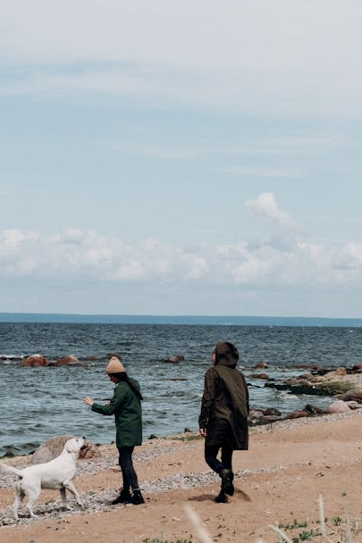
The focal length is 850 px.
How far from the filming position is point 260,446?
19041 mm

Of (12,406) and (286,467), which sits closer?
(286,467)

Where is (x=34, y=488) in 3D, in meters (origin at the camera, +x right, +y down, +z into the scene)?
(-2.04, 3.02, 11.62)

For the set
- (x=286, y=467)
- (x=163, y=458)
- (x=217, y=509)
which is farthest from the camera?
(x=163, y=458)

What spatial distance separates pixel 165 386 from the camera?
42.1 metres

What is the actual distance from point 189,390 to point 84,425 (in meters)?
13.3

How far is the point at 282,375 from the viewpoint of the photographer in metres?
51.6

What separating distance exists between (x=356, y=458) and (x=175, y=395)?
2273 centimetres

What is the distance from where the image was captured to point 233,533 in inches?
361

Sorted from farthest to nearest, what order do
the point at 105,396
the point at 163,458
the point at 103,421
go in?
the point at 105,396, the point at 103,421, the point at 163,458

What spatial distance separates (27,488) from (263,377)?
38.3 metres

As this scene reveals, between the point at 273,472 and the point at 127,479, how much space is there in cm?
300

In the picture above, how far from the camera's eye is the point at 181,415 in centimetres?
2948

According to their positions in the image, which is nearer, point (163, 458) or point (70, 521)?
point (70, 521)

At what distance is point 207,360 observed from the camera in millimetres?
64951

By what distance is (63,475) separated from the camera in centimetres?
1180

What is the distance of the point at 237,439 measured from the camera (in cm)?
1119

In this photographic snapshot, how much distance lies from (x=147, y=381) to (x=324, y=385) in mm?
9511

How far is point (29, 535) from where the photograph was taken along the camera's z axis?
34.2 ft

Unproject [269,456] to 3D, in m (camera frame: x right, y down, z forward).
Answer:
(1.77, 3.72, 16.95)

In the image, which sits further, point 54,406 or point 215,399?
point 54,406

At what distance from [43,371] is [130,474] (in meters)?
43.3

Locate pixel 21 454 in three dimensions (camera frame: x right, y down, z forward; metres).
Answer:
(-4.19, 4.84, 22.05)
